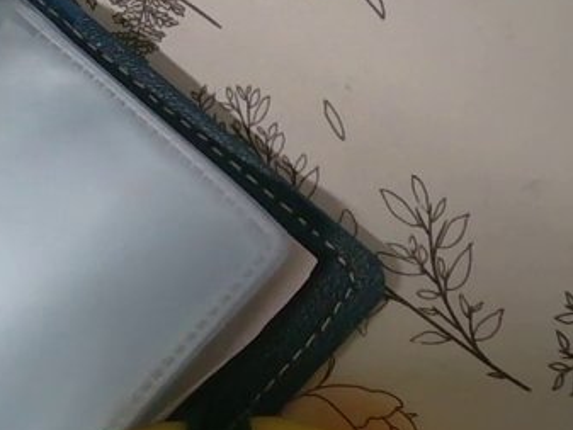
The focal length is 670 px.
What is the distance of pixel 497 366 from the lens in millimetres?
89

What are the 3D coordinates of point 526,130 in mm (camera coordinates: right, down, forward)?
(30, -11, 86)

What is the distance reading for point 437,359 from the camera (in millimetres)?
90

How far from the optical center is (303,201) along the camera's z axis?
0.090 m

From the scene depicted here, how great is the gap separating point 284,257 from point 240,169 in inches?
0.61

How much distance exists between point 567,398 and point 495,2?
5.0 cm

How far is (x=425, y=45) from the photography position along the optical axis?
88 mm

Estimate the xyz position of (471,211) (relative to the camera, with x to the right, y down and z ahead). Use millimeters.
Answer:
(24, -1, 88)

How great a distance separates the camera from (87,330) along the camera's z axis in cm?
8.5

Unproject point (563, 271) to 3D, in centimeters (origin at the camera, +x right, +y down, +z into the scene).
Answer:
(3.4, 0.7, 8.7)

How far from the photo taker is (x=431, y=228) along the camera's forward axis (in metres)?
0.089

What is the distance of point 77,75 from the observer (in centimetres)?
8.6

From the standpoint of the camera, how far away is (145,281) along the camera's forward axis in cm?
8.3

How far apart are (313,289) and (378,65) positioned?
31 millimetres

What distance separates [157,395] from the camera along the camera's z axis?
3.32 inches

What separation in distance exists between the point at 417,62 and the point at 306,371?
0.043 meters

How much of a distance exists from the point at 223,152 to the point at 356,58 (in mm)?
22

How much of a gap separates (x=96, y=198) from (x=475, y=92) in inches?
1.99
